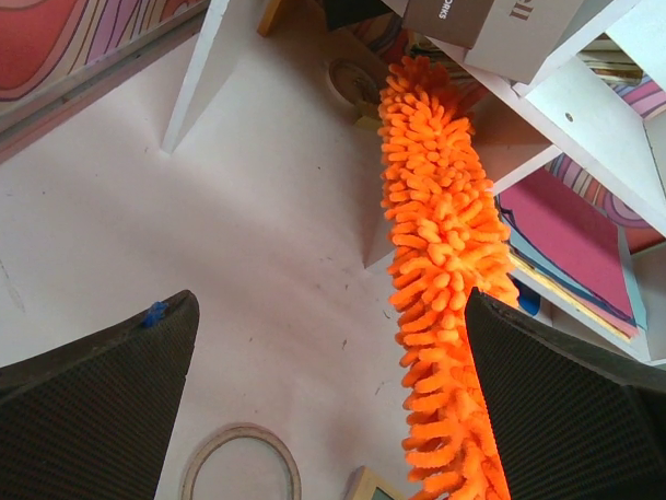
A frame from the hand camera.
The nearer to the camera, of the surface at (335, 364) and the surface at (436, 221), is the surface at (436, 221).
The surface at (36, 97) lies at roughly 407 millimeters from the camera.
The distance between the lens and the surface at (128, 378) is 99 millimeters.
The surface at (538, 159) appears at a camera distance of 315 millimeters.
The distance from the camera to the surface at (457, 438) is 218 millimeters.
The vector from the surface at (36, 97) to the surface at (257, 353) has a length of 322 millimeters.
